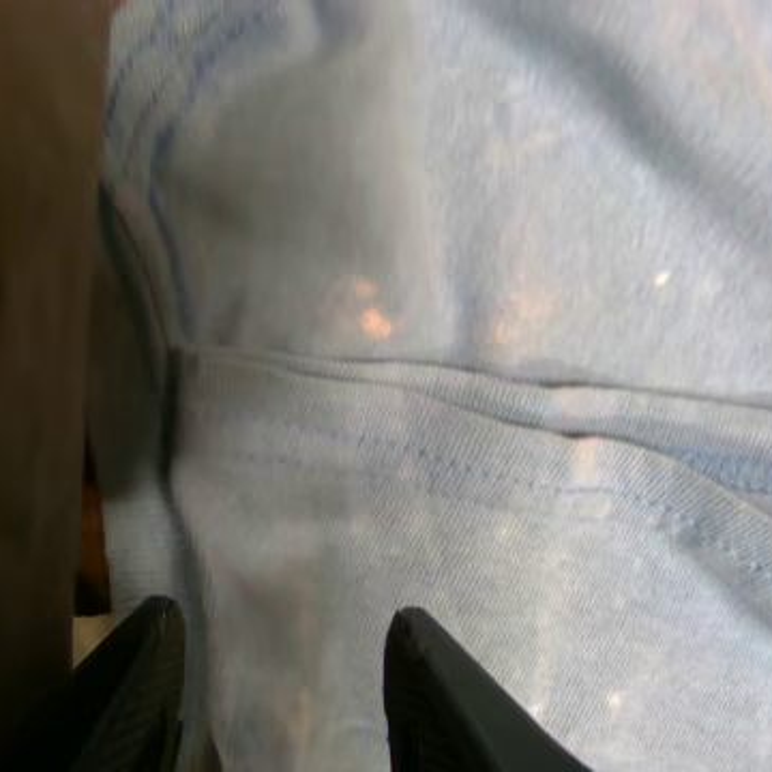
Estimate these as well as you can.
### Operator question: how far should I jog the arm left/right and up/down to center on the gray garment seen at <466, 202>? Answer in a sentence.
The in-plane displacement between the gripper axis and the gray garment seen at <466, 202> amounts to 0.029 m right and 0.049 m up.

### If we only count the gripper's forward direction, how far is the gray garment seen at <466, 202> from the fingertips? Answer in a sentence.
The forward distance from the fingertips along the approach axis to the gray garment seen at <466, 202> is 0.044 m.

